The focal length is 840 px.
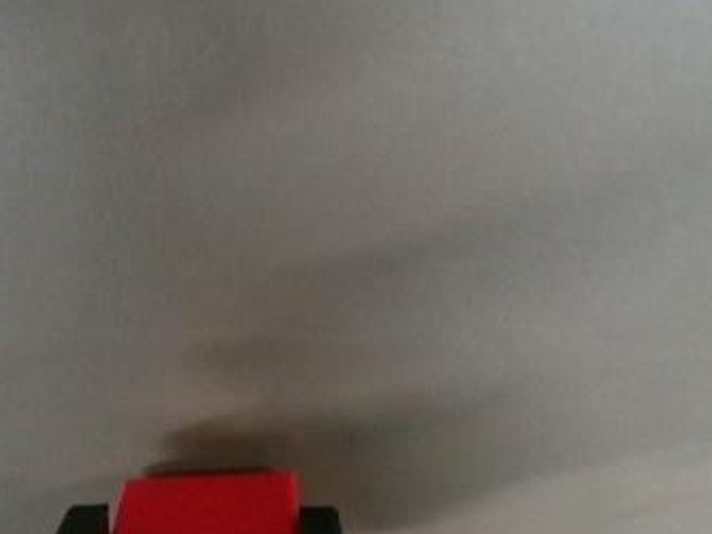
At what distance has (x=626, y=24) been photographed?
14.0cm

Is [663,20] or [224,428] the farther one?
[224,428]

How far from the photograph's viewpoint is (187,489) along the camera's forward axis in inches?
6.36

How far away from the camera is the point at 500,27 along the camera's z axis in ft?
0.454

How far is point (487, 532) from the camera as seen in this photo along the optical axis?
0.600 feet

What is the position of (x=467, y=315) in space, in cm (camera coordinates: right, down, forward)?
(2.0, 0.9, 16.1)

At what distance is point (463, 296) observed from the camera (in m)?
0.159

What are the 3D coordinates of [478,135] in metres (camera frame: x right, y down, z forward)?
(0.020, -0.022, 0.146)

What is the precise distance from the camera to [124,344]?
0.158 m

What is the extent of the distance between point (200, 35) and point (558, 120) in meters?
0.062

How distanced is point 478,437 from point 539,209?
4.9 cm

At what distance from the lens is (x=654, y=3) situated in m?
0.139

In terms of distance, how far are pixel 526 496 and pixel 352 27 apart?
10.3 centimetres

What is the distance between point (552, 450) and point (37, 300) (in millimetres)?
106

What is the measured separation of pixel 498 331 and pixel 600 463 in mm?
39

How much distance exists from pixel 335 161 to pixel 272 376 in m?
0.045

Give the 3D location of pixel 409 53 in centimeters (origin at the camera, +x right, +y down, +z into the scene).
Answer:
(0.8, -3.5, 13.9)

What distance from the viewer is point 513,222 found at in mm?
153

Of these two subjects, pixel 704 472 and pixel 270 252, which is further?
pixel 704 472

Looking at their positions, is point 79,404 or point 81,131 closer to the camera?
point 81,131

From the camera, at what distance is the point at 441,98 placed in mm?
143
